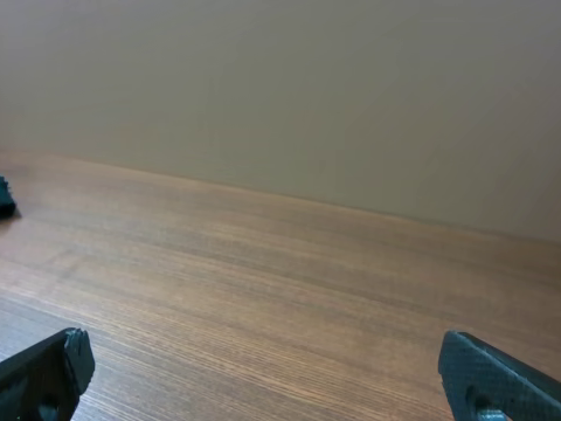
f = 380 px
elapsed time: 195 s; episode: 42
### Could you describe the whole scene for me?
A brown wood-grain surface stretches across the view and meets a plain greyish-beige wall behind it. Two dark gripper fingers poke in from the bottom left and bottom right corners. A small dark object is partly visible at the left edge, and the rest of the surface is bare.

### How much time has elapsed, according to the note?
The elapsed time is 195 seconds.

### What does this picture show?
It shows a mostly empty wooden surface in front of a plain wall, with dark gripper fingers at the lower corners.

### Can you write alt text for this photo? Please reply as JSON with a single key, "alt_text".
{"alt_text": "Bare brown wood-grain surface against a plain beige wall, with two dark gripper fingers in the lower corners and a small dark object at the left edge."}

### How much distance separates the camera from the plain beige wall at pixel column 305, row 94? Measure in cm. No need to be exact. Leave out the unit.
58

